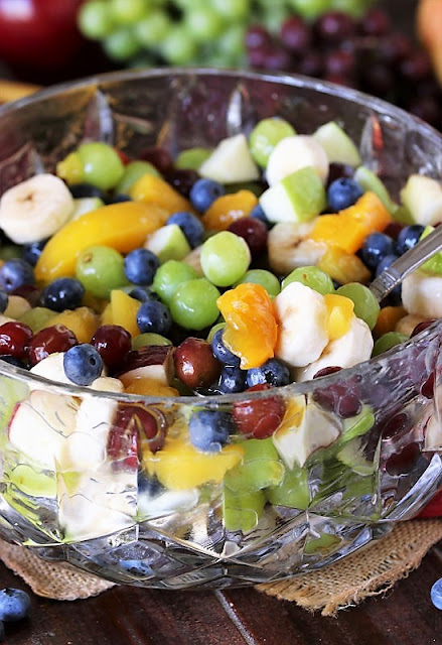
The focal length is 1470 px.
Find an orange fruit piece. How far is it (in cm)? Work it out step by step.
Location: (249, 324)
Endpoints: (241, 284), (257, 366)
Apparent size = sqrt((257 - 241)^2 + (366 - 284)^2) = 84 px
Actual size: about 3.0 cm
Depth = focal length * actual size / apparent size = 1470 * 3.0 / 84 = 52.5 cm
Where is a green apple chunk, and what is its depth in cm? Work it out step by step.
Location: (295, 198)
Endpoints: (264, 211), (323, 185)
Apparent size = sqrt((323 - 264)^2 + (211 - 185)^2) = 64 px
Actual size: about 2.8 cm
Depth = focal length * actual size / apparent size = 1470 * 2.8 / 64 = 64.3 cm
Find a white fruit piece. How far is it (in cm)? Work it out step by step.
Location: (300, 325)
Endpoints: (299, 282), (300, 365)
Apparent size = sqrt((300 - 299)^2 + (365 - 282)^2) = 83 px
Actual size: about 3.0 cm
Depth = focal length * actual size / apparent size = 1470 * 3.0 / 83 = 53.1 cm
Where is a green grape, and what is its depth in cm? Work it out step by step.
Location: (101, 270)
Endpoints: (85, 249), (114, 288)
Apparent size = sqrt((114 - 85)^2 + (288 - 249)^2) = 49 px
Actual size: about 2.0 cm
Depth = focal length * actual size / apparent size = 1470 * 2.0 / 49 = 60.0 cm
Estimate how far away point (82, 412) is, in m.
0.503
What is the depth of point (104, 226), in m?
0.623
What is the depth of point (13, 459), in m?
0.525
